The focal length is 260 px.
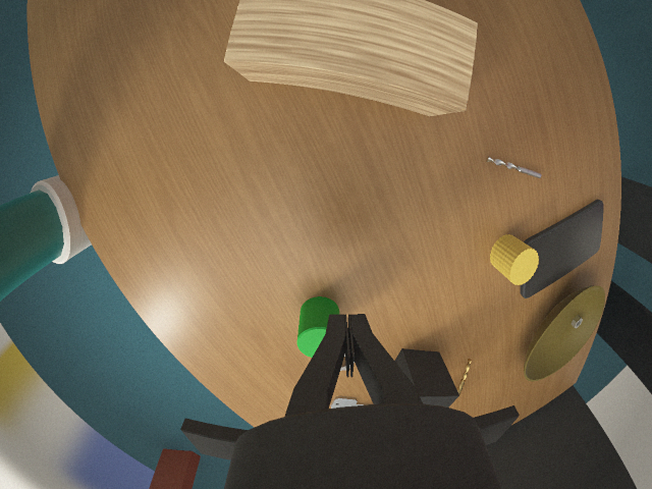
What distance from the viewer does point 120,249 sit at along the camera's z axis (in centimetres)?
18.5

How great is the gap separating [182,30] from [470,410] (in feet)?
1.79

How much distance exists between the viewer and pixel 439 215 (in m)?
0.18

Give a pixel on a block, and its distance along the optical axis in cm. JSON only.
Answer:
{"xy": [428, 376], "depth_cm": 20.0}

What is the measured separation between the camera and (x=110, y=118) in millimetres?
141

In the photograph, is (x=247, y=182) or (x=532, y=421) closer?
(x=247, y=182)

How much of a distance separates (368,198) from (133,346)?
1625 mm

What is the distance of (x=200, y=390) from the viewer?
4.161ft

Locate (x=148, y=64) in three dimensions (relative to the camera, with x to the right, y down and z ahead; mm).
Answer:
(-132, -133, 128)

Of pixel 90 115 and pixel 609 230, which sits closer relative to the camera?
pixel 90 115

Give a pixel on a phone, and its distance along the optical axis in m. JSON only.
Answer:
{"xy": [564, 247], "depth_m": 0.183}

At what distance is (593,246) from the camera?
0.18 meters

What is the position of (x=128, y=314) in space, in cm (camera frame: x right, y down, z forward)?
(-102.2, 36.2, 104.6)

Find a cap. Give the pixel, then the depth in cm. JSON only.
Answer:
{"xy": [513, 259], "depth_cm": 16.2}

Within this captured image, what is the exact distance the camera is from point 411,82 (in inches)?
3.99

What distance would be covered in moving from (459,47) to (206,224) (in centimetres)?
19.8

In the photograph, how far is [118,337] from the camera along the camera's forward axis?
1120 millimetres

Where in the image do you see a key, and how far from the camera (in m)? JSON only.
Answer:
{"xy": [345, 401], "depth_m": 0.258}

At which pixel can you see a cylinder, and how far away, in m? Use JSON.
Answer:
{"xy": [314, 323], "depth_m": 0.173}

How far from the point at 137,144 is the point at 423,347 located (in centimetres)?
31.0

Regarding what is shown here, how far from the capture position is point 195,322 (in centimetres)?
21.5

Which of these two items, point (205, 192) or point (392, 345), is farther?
point (392, 345)
